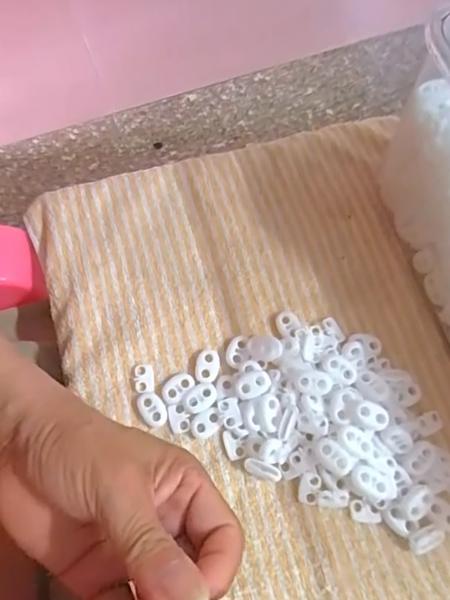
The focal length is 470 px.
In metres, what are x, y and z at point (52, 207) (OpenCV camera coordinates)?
(-0.129, -0.069, 0.337)

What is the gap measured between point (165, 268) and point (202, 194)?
6.5cm

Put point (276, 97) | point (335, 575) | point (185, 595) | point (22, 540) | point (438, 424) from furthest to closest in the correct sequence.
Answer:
point (276, 97) → point (438, 424) → point (335, 575) → point (22, 540) → point (185, 595)

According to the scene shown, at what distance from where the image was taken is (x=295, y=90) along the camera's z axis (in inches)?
41.56

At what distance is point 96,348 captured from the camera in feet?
1.018

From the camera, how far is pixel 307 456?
11.84 inches

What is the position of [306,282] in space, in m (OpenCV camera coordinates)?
(0.057, -0.013, 0.344)

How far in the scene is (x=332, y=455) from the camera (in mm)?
291

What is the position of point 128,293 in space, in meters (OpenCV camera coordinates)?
(-0.068, -0.005, 0.325)

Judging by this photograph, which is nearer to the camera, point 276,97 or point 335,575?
point 335,575

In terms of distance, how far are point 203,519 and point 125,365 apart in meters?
0.117

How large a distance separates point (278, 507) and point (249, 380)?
7.7cm

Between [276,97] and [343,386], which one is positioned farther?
[276,97]

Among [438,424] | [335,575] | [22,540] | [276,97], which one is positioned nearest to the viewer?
[22,540]

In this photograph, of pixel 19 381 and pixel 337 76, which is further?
pixel 337 76

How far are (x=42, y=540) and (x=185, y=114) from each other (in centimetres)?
91.6

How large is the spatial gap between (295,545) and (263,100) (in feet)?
3.122

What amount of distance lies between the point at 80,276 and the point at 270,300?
0.135 metres

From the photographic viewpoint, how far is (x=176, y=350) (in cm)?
31.8

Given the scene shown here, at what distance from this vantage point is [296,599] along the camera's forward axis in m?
0.287

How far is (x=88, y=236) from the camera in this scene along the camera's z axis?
13.14 inches

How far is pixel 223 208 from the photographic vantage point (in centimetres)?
35.3

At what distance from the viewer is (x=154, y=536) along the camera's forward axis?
0.195m
